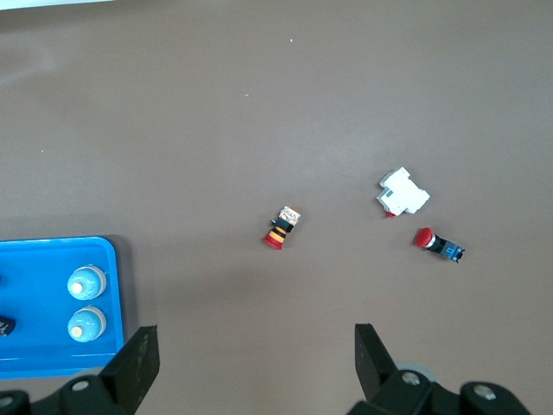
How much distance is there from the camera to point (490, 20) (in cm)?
59.2

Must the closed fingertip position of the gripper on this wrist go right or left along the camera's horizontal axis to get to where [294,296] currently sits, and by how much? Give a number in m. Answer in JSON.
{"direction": "right", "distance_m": 0.041}

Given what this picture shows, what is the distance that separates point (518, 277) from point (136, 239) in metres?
0.729

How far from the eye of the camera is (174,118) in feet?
2.037

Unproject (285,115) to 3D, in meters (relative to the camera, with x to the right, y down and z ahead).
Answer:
(0.013, -0.172, 0.614)

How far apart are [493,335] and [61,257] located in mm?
844

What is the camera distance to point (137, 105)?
24.44 inches

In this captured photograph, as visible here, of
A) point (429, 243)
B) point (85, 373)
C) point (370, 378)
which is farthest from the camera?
point (85, 373)

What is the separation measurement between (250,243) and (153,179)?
219 millimetres

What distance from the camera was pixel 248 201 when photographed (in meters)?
0.628

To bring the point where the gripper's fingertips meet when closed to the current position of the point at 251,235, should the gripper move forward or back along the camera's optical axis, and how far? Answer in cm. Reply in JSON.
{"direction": "forward", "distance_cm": 46.9}

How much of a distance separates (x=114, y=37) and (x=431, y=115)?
60.1 centimetres

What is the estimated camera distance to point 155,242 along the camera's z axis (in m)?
0.639

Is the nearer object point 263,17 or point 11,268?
point 263,17

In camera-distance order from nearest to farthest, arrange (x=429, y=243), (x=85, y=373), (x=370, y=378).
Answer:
(x=370, y=378) < (x=429, y=243) < (x=85, y=373)

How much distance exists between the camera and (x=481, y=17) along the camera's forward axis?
0.592 m

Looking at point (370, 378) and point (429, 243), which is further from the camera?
point (429, 243)

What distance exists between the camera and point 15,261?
645 mm

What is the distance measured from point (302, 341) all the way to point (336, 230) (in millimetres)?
224

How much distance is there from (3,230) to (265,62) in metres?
0.600

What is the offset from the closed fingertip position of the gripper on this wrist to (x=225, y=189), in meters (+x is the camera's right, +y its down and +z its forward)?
(-0.088, -0.095, 0.464)

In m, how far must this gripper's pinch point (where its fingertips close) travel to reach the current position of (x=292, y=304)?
0.493

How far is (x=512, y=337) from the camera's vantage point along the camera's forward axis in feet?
2.073

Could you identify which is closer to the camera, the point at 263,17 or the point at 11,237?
the point at 263,17

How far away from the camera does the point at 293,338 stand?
2.115ft

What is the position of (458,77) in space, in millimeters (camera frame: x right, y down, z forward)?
(326, -238, 600)

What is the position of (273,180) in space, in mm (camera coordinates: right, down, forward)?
(-9, -53, 624)
